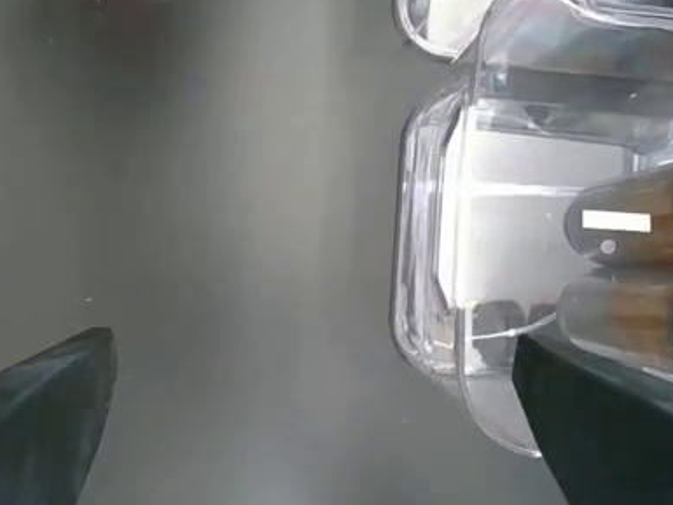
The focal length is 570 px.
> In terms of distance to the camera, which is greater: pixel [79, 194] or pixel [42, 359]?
pixel [79, 194]
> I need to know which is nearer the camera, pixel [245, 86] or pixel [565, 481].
pixel [565, 481]
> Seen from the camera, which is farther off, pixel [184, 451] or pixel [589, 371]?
pixel [184, 451]
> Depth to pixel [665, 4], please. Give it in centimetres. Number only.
34.1
